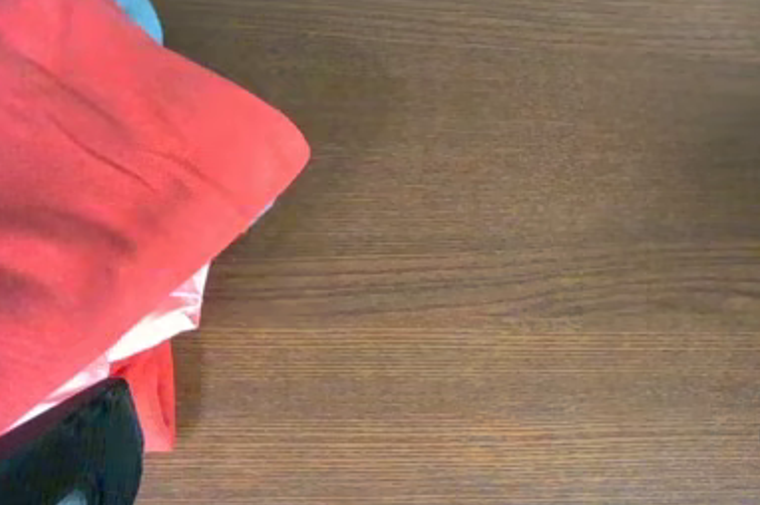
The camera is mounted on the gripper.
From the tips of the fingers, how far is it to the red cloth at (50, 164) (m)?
The distance from the fingertips to the red cloth at (50, 164) is 0.204 metres.
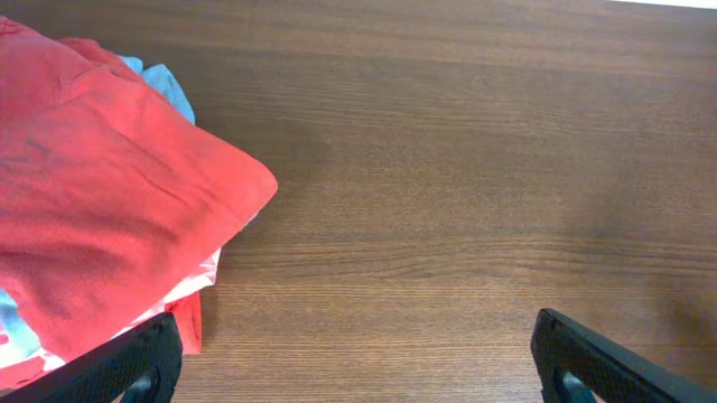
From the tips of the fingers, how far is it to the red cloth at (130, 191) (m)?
The distance from the fingertips to the red cloth at (130, 191) is 0.204 metres.
